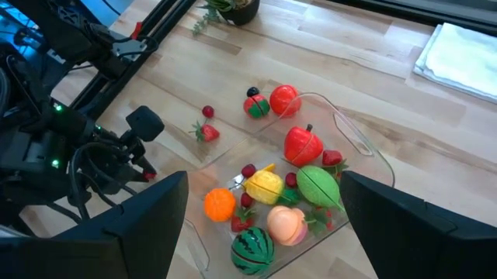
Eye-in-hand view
**Not the length, the width: how wide is the red apple?**
5.8 centimeters

